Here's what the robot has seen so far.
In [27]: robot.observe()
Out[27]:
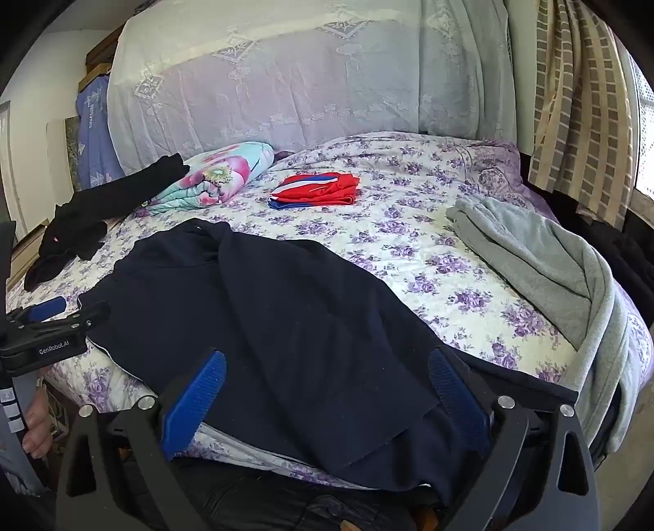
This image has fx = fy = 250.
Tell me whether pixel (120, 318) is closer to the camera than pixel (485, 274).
yep
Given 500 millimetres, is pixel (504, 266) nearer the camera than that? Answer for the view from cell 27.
yep
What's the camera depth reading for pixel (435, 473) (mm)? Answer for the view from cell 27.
The camera depth at pixel (435, 473) is 152 millimetres.
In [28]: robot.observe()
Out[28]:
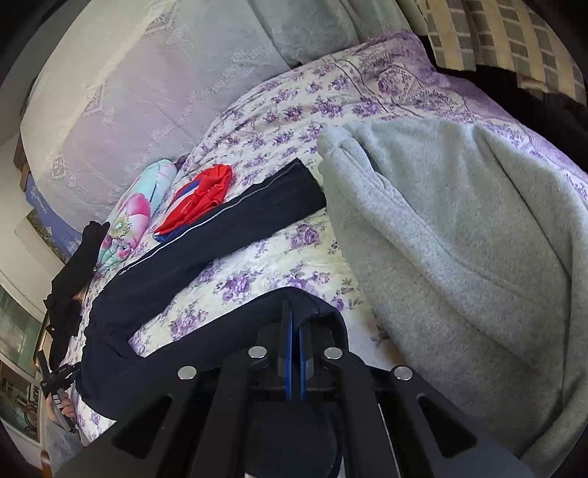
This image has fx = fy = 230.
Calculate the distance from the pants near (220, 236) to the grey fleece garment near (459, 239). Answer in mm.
Between the pants near (220, 236) and the grey fleece garment near (459, 239), the distance is 334 millimetres.
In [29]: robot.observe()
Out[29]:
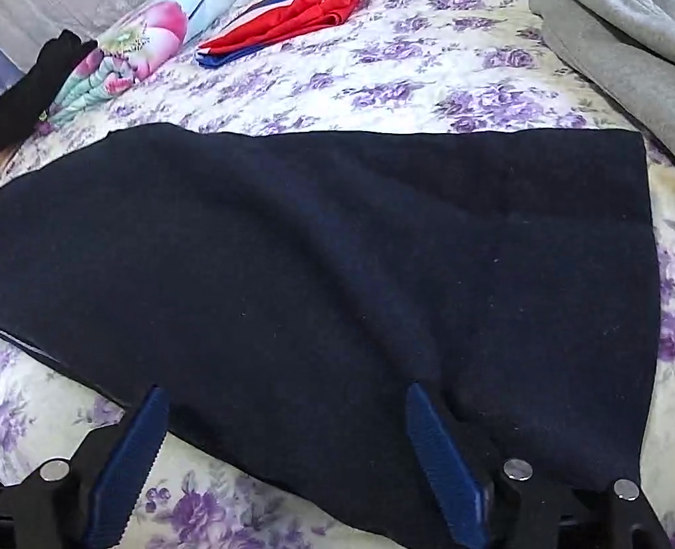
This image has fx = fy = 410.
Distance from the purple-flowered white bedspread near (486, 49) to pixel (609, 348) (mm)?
The real-world distance between pixel (609, 348) and the purple-flowered white bedspread near (486, 49) is approximately 279 millimetres.
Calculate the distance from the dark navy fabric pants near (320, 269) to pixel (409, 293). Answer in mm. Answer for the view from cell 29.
distance from the dark navy fabric pants near (320, 269) to pixel (409, 293) is roughly 36 millimetres
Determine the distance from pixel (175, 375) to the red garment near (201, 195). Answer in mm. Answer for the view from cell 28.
Pixel (175, 375) and the red garment near (201, 195) sit about 466 millimetres from each other.
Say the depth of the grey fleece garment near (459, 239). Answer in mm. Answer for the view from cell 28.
The camera sees the grey fleece garment near (459, 239) at a depth of 134 millimetres.
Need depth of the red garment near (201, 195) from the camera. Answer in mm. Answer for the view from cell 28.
The depth of the red garment near (201, 195) is 465 millimetres.
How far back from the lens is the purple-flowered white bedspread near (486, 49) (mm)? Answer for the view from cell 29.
The purple-flowered white bedspread near (486, 49) sits 287 millimetres from the camera.
